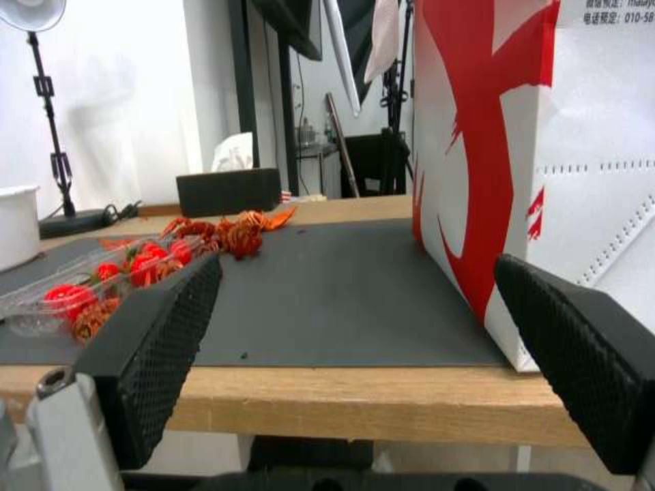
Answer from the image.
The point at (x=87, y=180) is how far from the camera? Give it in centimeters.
92.6 cm
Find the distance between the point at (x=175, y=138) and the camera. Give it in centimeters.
84.3 cm
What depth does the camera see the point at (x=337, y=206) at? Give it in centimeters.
75.3 cm
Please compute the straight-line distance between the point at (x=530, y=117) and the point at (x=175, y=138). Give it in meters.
0.845 m
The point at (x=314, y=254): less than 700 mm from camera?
Yes
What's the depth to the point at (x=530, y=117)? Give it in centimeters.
18.2 cm
